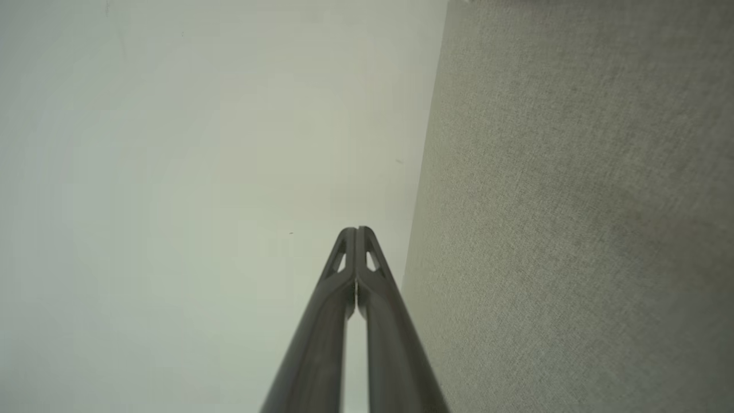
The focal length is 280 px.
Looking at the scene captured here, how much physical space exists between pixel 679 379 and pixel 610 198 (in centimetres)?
8.1

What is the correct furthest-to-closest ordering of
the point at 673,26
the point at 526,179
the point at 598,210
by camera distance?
the point at 526,179 → the point at 598,210 → the point at 673,26

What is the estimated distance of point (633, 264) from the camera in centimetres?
12.4

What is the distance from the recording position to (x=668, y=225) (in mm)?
111

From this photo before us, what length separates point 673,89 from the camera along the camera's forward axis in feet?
0.35

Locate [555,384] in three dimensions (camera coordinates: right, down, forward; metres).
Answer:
(0.113, 0.095, 0.166)

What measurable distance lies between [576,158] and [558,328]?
0.10m

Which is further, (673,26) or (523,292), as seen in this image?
(523,292)

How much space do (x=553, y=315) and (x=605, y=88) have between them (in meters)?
0.13

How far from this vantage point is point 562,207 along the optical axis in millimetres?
162

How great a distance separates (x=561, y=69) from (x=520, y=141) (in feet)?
0.16

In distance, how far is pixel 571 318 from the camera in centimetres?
15.7

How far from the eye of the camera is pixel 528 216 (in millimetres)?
189

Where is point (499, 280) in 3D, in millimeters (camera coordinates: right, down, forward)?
(103, 41, 220)

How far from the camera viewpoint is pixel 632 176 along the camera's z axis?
0.12m

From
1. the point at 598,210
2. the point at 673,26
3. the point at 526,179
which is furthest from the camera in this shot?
the point at 526,179

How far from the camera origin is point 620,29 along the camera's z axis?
0.13m

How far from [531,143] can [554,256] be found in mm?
76

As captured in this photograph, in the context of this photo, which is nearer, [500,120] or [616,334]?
[616,334]

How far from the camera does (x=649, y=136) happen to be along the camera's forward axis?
117 millimetres

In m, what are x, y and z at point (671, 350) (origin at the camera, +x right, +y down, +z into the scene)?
(0.125, 0.051, 0.109)

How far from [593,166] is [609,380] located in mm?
108

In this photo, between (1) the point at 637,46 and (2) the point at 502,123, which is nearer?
(1) the point at 637,46
